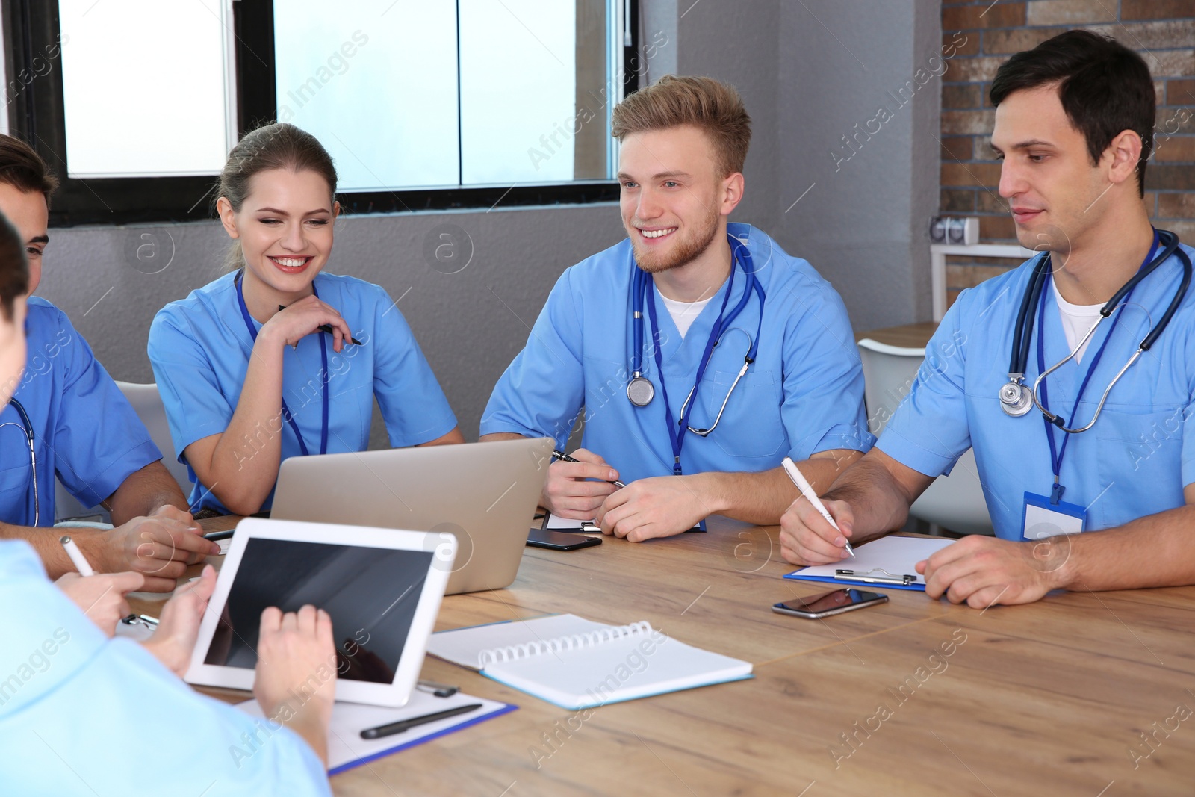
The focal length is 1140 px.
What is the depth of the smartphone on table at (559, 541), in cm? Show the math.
Opposite edges: (529, 534), (601, 544)
True span ~ 11.3 cm
Apparent span = sqrt((601 - 529)**2 + (544 - 534)**2) = 73 px
Depth = focal length * true span / apparent span = 1140 * 11.3 / 73 = 176.5 cm
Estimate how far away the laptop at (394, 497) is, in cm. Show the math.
Opposite edges: (269, 513), (542, 492)
True span ~ 34.8 cm
Apparent span = sqrt((542 - 269)**2 + (513 - 492)**2) = 274 px
Depth = focal length * true span / apparent span = 1140 * 34.8 / 274 = 144.8 cm
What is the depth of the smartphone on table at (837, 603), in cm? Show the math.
Opposite edges: (772, 609), (888, 597)
True span ~ 14.7 cm
Apparent span = sqrt((888 - 772)**2 + (609 - 597)**2) = 117 px
Depth = focal length * true span / apparent span = 1140 * 14.7 / 117 = 143.2 cm
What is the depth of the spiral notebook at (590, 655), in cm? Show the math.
Opposite edges: (445, 659), (745, 661)
True span ~ 32.0 cm
Apparent span = sqrt((745 - 445)**2 + (661 - 659)**2) = 300 px
Depth = focal length * true span / apparent span = 1140 * 32.0 / 300 = 121.6 cm
